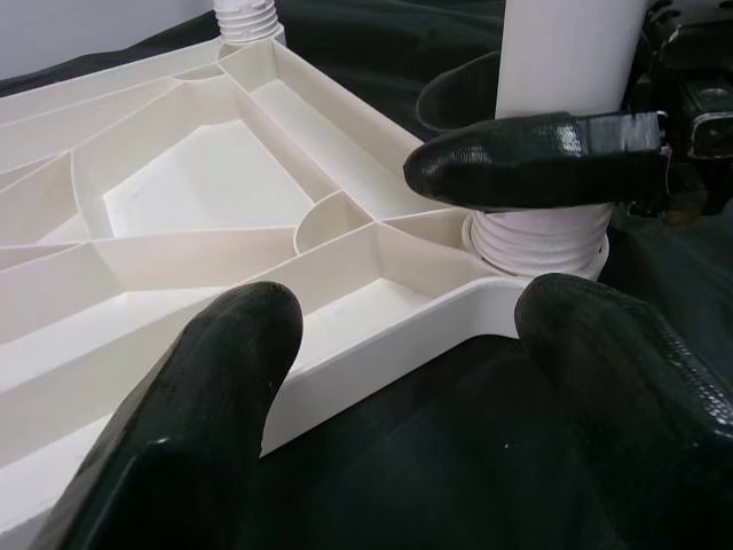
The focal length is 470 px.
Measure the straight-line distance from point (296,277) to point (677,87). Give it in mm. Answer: Approx. 141 mm
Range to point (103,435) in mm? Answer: Approx. 59 mm
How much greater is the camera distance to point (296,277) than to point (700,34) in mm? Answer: Approx. 81 mm
